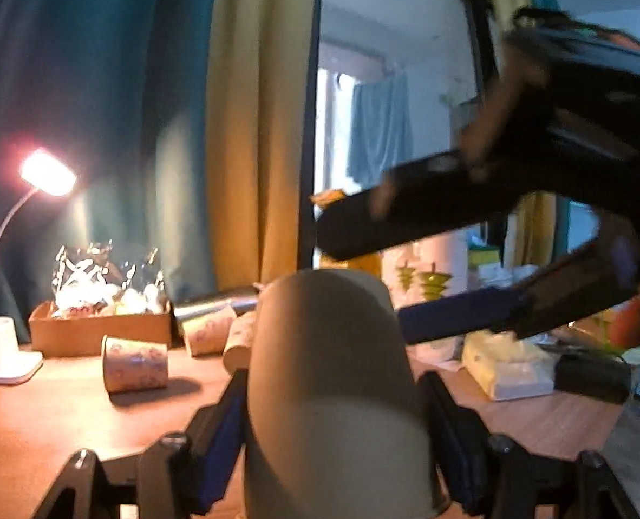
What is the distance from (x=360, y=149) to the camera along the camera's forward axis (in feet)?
6.060

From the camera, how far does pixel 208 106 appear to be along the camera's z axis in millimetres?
515

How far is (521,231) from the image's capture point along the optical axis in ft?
3.598

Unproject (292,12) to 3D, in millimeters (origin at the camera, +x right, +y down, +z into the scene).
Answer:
(-62, -523, 553)

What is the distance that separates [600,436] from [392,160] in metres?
1.607

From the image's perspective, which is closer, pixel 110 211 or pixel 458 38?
pixel 110 211

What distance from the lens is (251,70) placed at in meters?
0.535

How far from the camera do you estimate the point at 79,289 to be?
1.449ft

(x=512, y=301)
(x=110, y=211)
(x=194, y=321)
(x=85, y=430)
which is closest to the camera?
(x=512, y=301)

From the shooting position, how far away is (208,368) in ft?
1.420

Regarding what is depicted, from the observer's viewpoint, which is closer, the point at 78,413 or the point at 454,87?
the point at 78,413

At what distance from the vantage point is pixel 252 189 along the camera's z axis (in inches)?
23.35

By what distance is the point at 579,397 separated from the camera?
29.5 cm

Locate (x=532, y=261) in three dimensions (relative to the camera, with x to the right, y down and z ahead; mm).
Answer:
(831, -11, 1116)

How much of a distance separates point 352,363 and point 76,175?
0.620m

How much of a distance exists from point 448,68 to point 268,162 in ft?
7.322

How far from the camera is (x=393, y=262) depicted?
50.5cm

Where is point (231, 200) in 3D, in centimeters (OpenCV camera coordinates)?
(-15.9, -10.9, 58.1)

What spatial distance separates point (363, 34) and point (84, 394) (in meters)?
2.366

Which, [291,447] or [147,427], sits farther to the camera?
[147,427]

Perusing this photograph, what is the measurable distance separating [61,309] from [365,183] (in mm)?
1660

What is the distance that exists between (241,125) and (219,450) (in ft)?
1.884

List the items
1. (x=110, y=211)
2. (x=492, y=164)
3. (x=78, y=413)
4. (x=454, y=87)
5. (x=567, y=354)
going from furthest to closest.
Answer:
(x=454, y=87), (x=110, y=211), (x=567, y=354), (x=78, y=413), (x=492, y=164)
